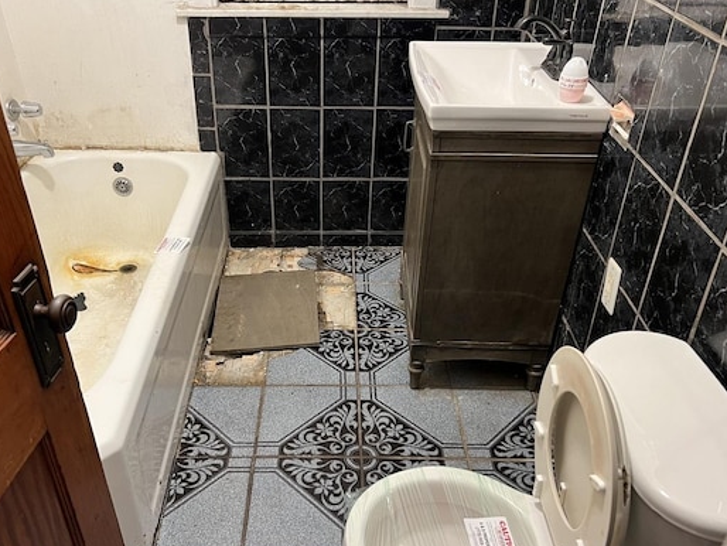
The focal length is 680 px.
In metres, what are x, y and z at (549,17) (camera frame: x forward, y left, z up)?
(2.14, -0.57, 0.79)

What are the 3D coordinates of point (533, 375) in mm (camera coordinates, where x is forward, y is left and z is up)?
(2076, -517, -312)

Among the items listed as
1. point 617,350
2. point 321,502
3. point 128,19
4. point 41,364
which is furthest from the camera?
point 128,19

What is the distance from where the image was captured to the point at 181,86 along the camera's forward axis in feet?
8.00

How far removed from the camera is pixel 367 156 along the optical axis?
261 centimetres

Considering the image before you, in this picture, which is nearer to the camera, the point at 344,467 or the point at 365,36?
the point at 344,467

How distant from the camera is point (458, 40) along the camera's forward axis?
2408 mm

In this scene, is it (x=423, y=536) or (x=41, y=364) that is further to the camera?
(x=423, y=536)

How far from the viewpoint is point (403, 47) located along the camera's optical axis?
240 cm

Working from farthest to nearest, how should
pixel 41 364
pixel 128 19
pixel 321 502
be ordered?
pixel 128 19
pixel 321 502
pixel 41 364

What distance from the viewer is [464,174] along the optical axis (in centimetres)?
174

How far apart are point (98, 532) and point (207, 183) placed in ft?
4.98

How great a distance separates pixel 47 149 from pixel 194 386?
0.94 meters

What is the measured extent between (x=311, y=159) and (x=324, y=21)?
1.64 feet

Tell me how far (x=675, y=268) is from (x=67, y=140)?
84.4 inches

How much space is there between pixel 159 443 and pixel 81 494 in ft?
2.43

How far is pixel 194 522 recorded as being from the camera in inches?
64.5

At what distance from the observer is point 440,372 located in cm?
216

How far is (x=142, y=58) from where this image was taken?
2379mm

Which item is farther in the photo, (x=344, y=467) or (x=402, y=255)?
(x=402, y=255)

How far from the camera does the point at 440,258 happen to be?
186 cm

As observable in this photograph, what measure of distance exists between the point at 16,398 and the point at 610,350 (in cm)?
90

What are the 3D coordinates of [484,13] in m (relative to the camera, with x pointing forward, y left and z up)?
(2.38, -0.41, 0.89)
